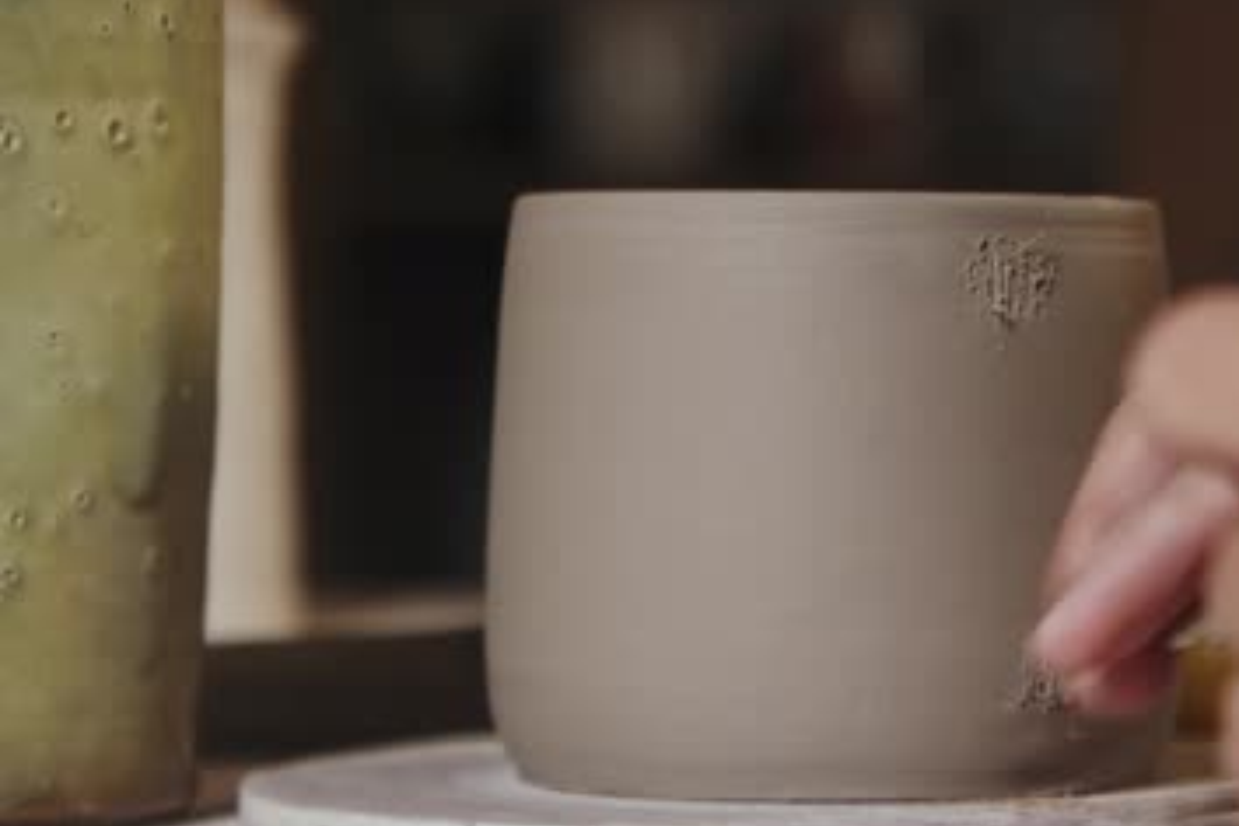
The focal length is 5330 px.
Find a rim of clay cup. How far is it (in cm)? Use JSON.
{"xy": [831, 211], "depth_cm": 73.4}
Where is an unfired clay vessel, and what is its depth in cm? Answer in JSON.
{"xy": [803, 488], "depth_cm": 73.5}
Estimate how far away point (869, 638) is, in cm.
73.7
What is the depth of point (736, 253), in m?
0.735
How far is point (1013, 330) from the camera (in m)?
0.745
